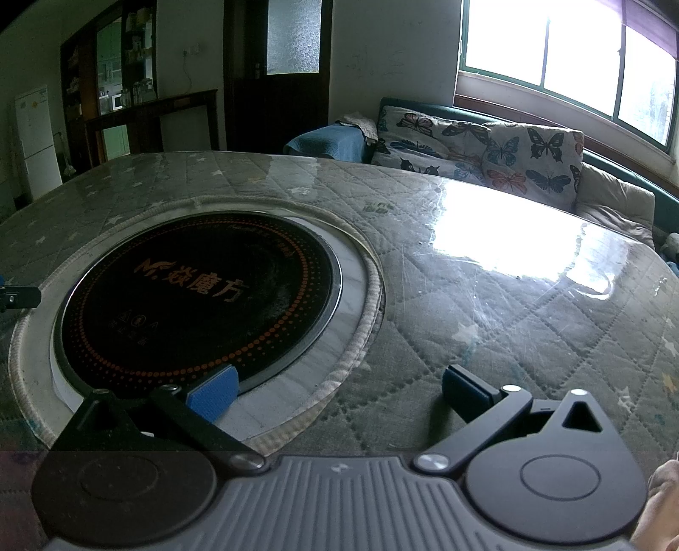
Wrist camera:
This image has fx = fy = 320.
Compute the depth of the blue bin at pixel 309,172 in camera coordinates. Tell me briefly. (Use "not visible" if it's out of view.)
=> not visible
